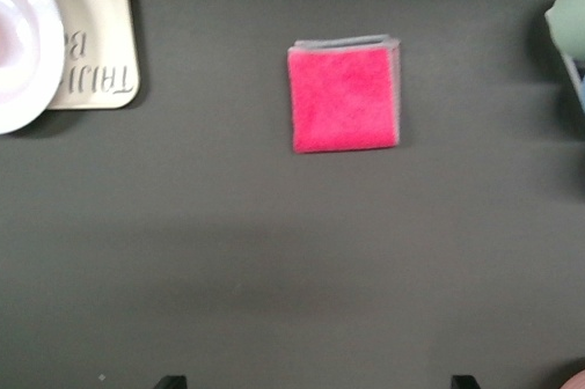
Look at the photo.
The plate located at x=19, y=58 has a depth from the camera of 0.53 metres.
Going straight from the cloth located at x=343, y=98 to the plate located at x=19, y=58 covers 0.39 metres.
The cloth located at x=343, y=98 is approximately 0.12 metres in width.
